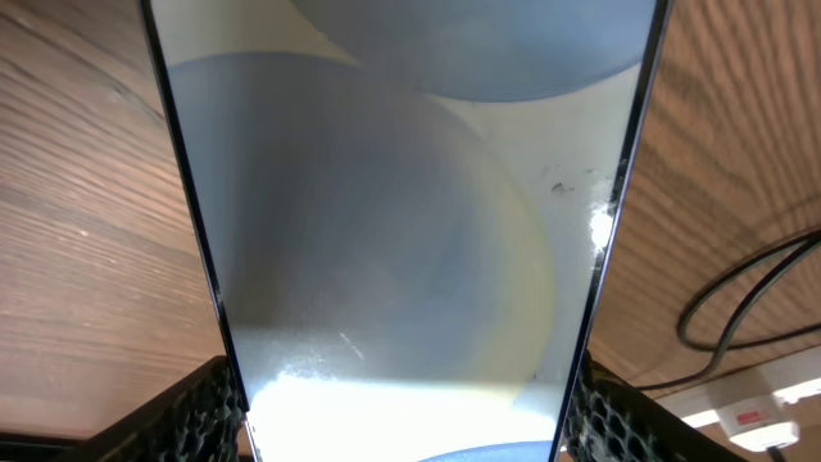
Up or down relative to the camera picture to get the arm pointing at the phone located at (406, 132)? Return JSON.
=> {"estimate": "up"}
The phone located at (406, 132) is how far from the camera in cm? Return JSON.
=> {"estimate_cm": 6.5}
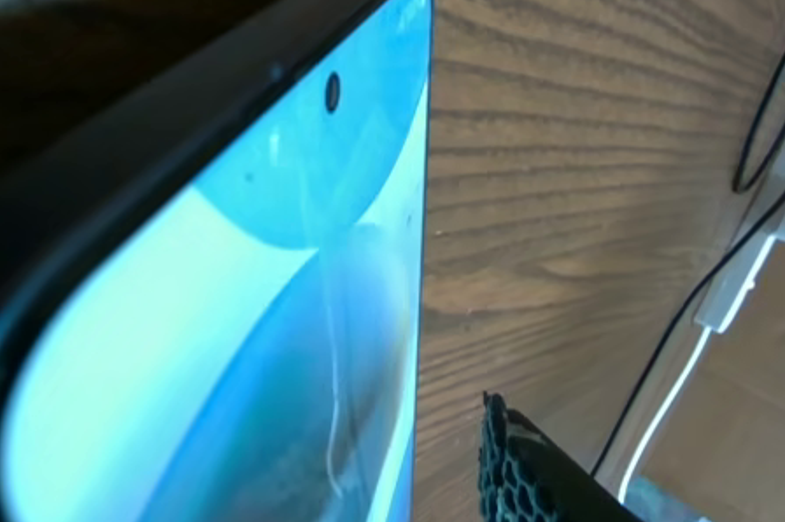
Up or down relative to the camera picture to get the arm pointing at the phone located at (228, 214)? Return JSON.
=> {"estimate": "up"}
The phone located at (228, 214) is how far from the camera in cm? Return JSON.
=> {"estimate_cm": 5.3}
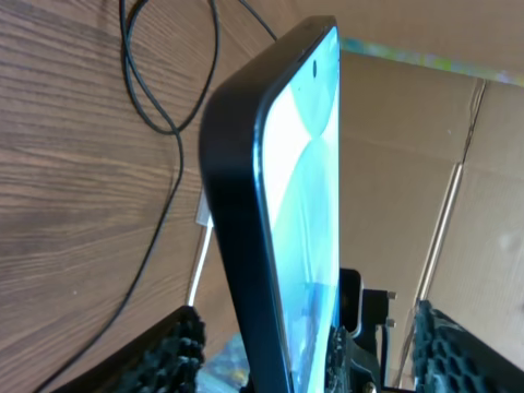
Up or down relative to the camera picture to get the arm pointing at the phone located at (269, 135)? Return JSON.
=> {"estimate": "up"}
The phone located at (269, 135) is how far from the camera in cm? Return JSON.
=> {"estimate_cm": 4.7}
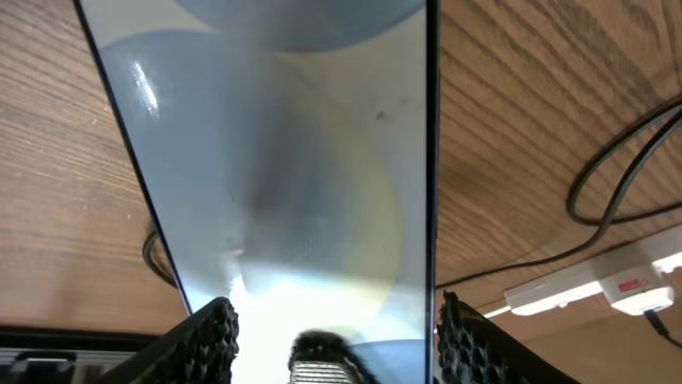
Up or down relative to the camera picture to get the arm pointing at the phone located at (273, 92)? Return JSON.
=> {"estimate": "up"}
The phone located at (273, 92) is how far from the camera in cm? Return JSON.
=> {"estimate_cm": 6.4}
